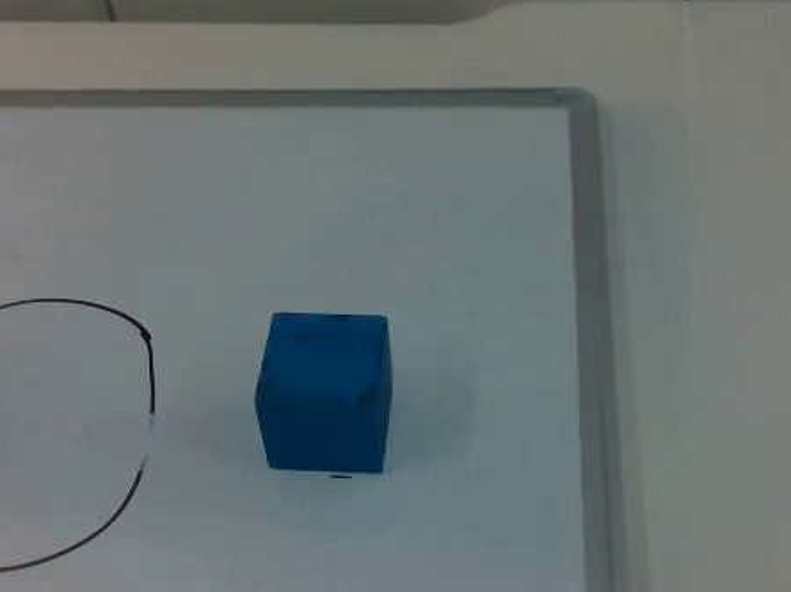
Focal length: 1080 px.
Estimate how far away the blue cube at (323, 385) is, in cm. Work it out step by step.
Actual span ≈ 6.8 cm
Endpoints: (320, 469), (326, 315)
Span in the image = sqrt((326 - 320)^2 + (469 - 315)^2) = 154 px
Depth = focal length * actual span / span in the image = 1080 * 6.8 / 154 = 47.7 cm
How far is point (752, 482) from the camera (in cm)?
47.2
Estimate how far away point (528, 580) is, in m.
0.44
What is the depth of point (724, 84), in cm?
65.8
